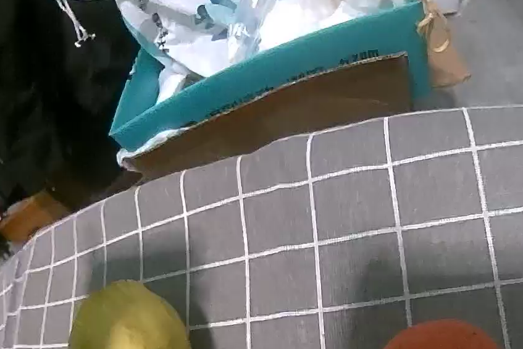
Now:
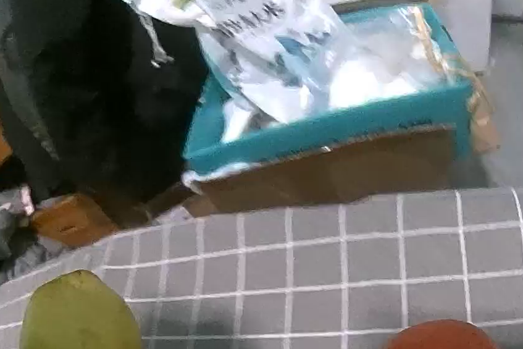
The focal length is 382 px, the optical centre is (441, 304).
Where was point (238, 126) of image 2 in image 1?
[169, 92]
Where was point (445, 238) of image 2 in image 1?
[369, 179]
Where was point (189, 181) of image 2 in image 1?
[121, 159]
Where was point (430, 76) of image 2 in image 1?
[370, 1]
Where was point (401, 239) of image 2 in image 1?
[312, 187]
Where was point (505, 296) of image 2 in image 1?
[456, 251]
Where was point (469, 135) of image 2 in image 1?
[427, 66]
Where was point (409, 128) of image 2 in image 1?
[352, 62]
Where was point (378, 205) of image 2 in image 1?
[283, 147]
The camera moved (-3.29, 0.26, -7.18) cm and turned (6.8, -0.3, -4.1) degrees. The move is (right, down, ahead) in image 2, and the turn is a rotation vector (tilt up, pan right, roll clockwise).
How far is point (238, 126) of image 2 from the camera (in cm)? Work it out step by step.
In image 1: (169, 92)
Lens distortion: too large to triangulate
Depth ≈ 41.6 cm
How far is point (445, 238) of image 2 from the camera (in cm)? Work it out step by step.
In image 1: (369, 179)
Lens distortion: too large to triangulate
Depth ≈ 25.2 cm
